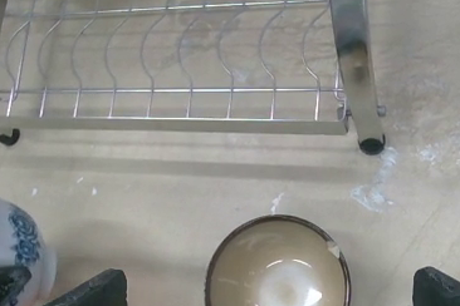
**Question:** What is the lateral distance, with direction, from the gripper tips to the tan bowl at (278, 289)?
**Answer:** Right: 0.6 centimetres.

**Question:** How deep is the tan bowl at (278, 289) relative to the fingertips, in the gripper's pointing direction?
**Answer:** 13.9 centimetres.

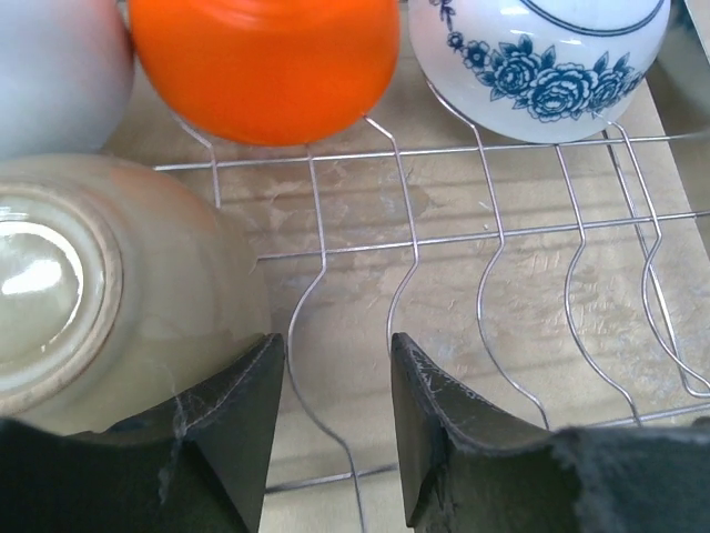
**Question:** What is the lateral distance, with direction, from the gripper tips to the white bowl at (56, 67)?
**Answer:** Left: 9.2 centimetres.

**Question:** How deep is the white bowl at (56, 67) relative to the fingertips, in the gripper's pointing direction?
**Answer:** 6.4 centimetres.

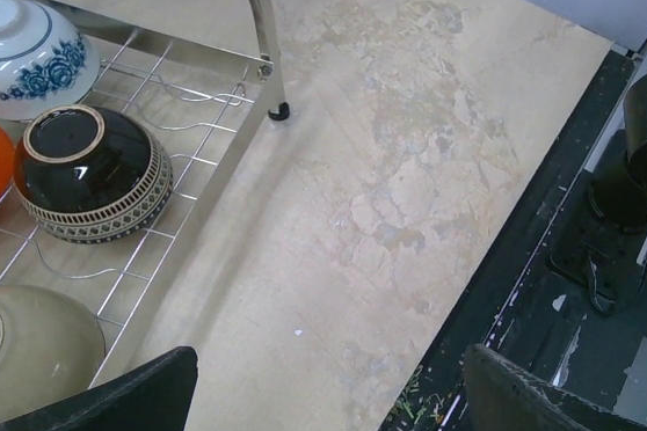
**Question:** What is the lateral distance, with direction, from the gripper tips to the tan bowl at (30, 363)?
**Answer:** Left: 18.0 centimetres.

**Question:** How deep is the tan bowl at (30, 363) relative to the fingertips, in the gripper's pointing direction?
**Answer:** 5.8 centimetres.

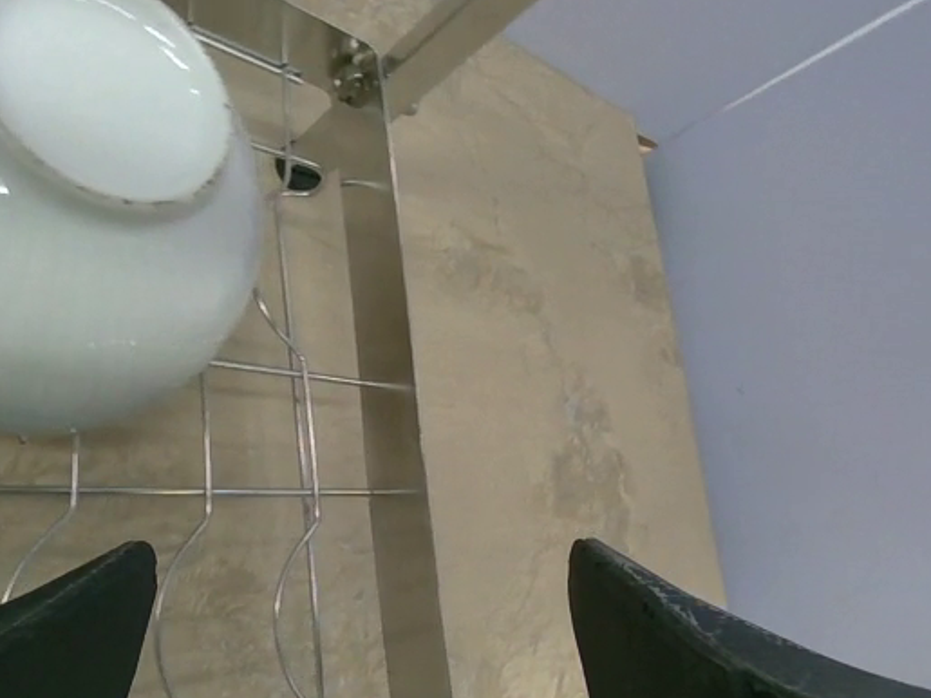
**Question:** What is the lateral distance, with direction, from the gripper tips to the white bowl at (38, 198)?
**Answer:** Left: 5.7 centimetres.

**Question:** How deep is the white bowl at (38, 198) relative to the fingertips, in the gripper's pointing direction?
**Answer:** 3.6 centimetres.

